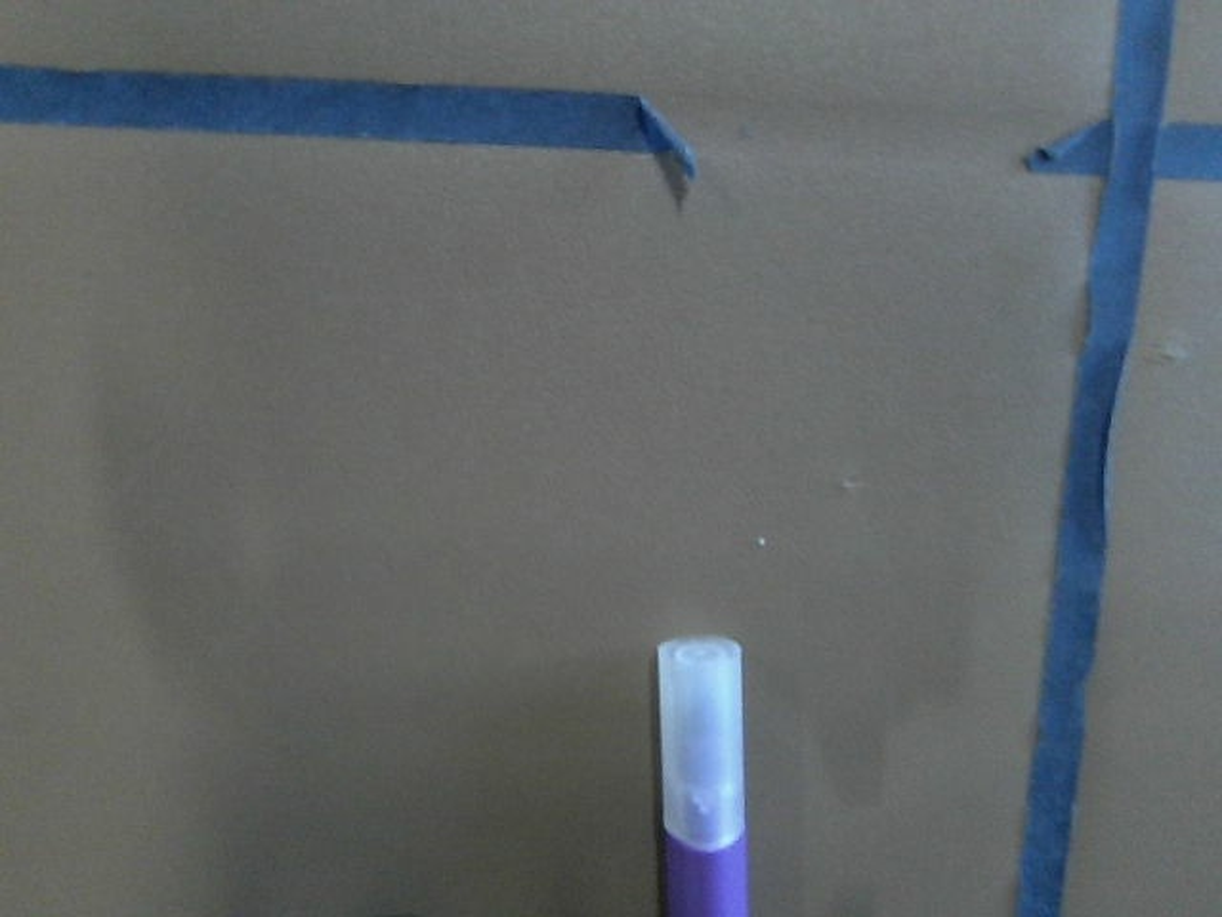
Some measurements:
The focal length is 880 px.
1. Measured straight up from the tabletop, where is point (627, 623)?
0.0 centimeters
